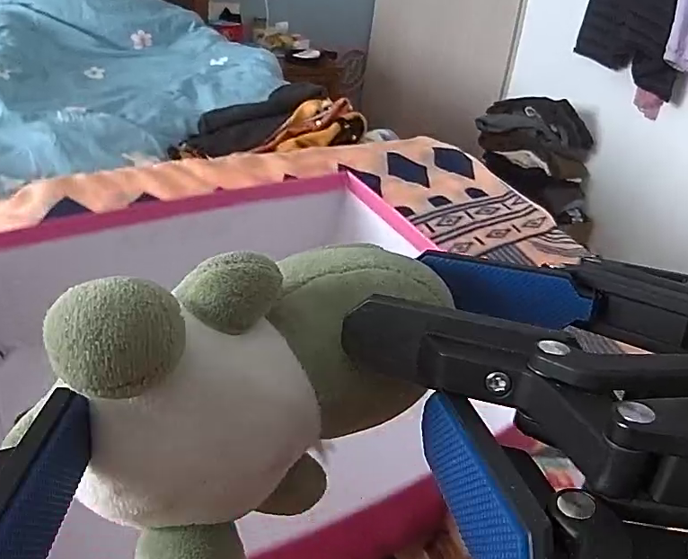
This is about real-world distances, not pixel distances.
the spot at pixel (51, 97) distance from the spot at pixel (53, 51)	0.31 metres.
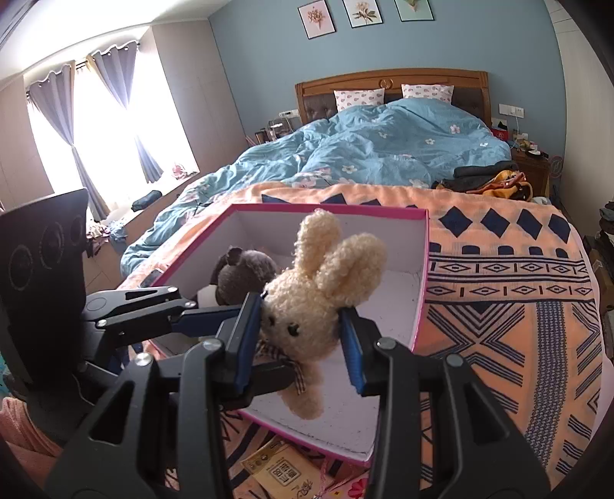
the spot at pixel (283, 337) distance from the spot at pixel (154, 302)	0.10 metres.
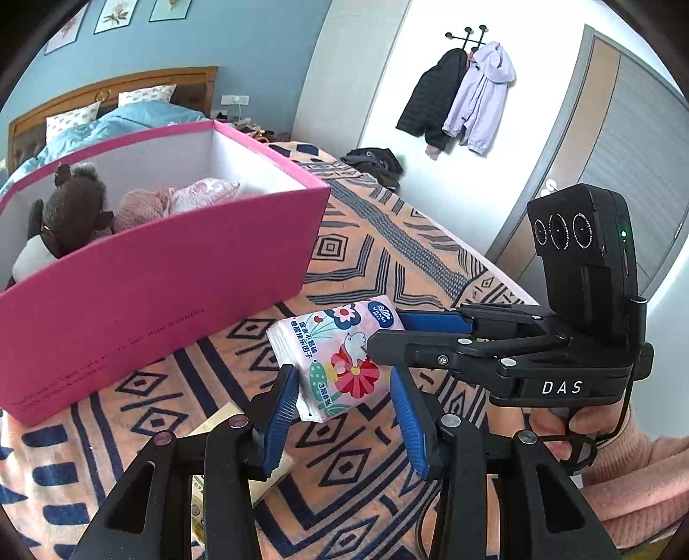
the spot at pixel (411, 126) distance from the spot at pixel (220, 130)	1.50 metres.
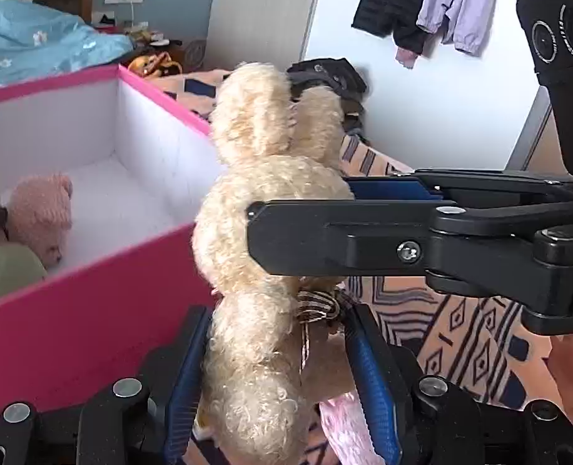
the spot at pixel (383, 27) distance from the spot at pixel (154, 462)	1.74 metres.
